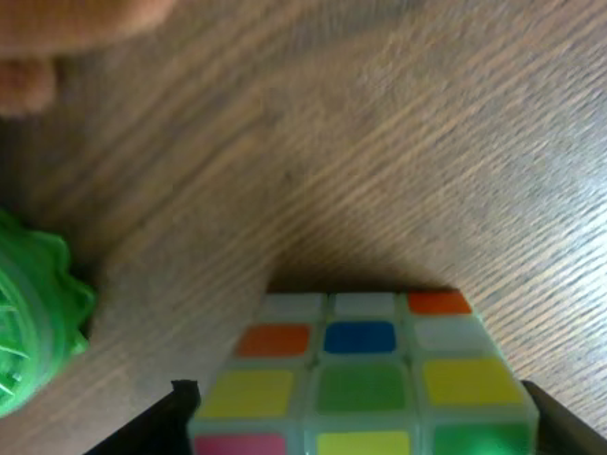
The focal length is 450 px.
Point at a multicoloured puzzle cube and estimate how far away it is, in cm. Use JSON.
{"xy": [367, 399], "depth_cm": 7.3}
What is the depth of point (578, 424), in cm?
7.4
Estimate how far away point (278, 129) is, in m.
0.11
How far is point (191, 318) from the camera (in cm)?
12.7
